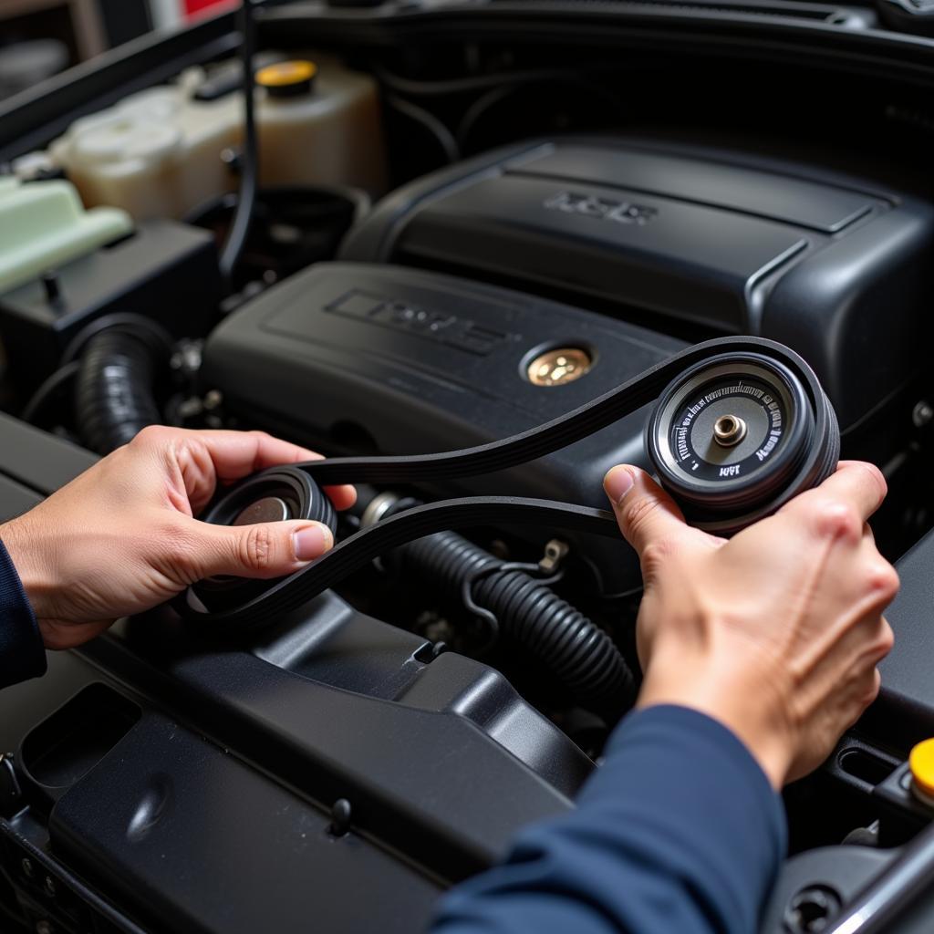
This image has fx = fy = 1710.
Give me the range from the camera to point (869, 403). No need to be exact. Use a full sentence.
Relative to the camera, point (869, 403) sits at a depth of 104 centimetres.
How much farther into the scene does the yellow cap at (285, 74) lie than the black rubber hose at (527, 617)? No need to be exact. Use a full sentence.
The camera's distance to the yellow cap at (285, 74) is greater than its distance to the black rubber hose at (527, 617) by 47 centimetres.
More than 290 centimetres between the camera and point (604, 25)? Write 1 for yes and 0 for no.
0
Relative to point (183, 747), how far back does point (327, 90) sit? No need to be exact. Use a full sentence.
The offset in depth of point (327, 90) relative to point (183, 747) is 52 centimetres.
